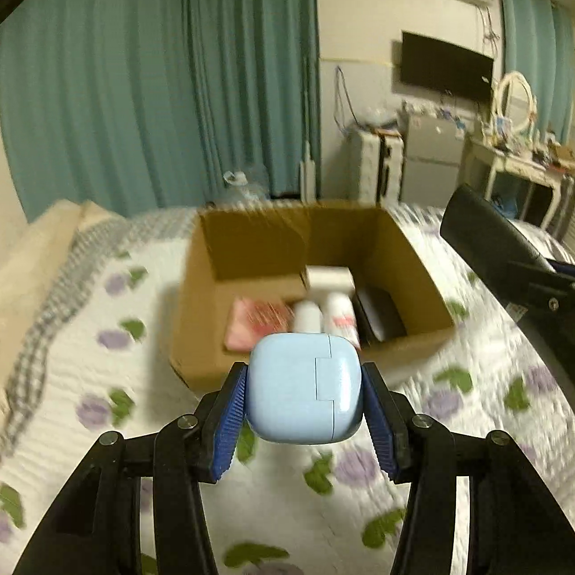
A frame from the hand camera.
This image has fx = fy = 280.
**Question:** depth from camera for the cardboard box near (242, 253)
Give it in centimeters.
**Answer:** 31.7

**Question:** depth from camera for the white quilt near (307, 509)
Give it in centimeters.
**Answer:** 19.1

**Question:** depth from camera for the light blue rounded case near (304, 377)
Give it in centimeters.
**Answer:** 10.0

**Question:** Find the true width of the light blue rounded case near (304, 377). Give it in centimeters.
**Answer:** 4.4

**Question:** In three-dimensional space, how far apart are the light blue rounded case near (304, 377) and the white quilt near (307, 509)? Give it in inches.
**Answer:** 7.1

